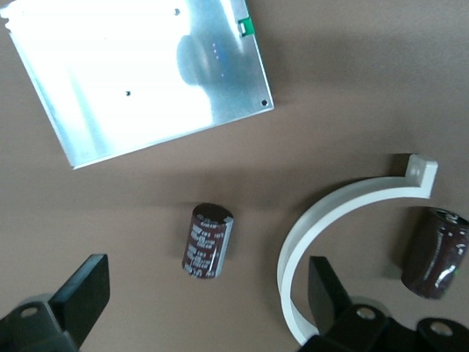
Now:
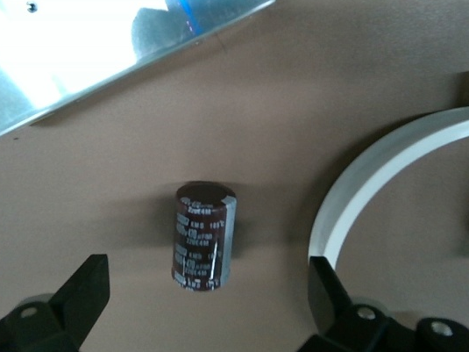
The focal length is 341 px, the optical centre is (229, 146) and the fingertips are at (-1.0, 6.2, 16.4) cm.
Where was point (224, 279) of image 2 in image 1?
[218, 273]
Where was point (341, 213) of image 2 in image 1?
[302, 237]
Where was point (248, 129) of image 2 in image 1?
[247, 173]
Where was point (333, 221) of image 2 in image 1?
[296, 242]
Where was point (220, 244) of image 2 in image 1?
[218, 248]
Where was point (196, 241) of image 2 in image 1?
[204, 245]
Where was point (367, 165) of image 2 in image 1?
[324, 207]
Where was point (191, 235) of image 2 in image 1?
[200, 240]
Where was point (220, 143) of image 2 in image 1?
[226, 179]
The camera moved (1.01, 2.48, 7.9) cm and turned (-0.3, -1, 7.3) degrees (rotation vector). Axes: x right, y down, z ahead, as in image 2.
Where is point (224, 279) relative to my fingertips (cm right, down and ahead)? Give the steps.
In image 1: (218, 273)
Lens distortion: small
With the camera's turn undone = (218, 273) rotated by (0.3, 1, -7.3) degrees = (240, 271)
Parallax in x = 240 - 224 = 16 px
Pixels from centre = 240 - 229 = 11 px
Depth = (focal length · move right - pixels from centre · move ahead) / parallax = (341 · 1.01 - 11 · 7.9) / 16 = (344.41 - 86.9) / 16 = 257.51 / 16 = 16.1 cm
Right of the camera = (x - centre x) · depth / focal length = (224 - 229) · 16.1 / 341 = -0.2 cm
Down from the camera = (y - centre y) · depth / focal length = (279 - 146) · 16.1 / 341 = 6.3 cm
Offset = (right, down, depth) - fingertips = (-0.2, 6.3, 16.1) - (-1.0, 6.2, 16.4) = (0.8, 0.1, -0.3) cm
Would the fingertips close on that exact spot? yes
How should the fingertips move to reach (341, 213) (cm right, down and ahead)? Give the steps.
In image 1: (302, 237)
Lens distortion: small
With the camera's turn undone = (302, 237) rotated by (0.3, 1, -7.3) degrees = (319, 225)
Parallax in x = 319 - 341 = -22 px
Pixels from centre = 319 - 229 = 90 px
Depth = (focal length · move right - pixels from centre · move ahead) / parallax = (341 · 1.01 - 90 · 7.9) / (-22) = (344.41 - 711) / (-22) = -366.59 / (-22) = 16.7 cm
Right of the camera = (x - centre x) · depth / focal length = (341 - 229) · 16.7 / 341 = 5.5 cm
Down from the camera = (y - centre y) · depth / focal length = (213 - 146) · 16.7 / 341 = 3.3 cm
Offset = (right, down, depth) - fingertips = (5.5, 3.3, 16.7) - (-1.0, 6.2, 16.4) = (6.5, -2.9, 0.3) cm
Would the fingertips close on that exact spot? no
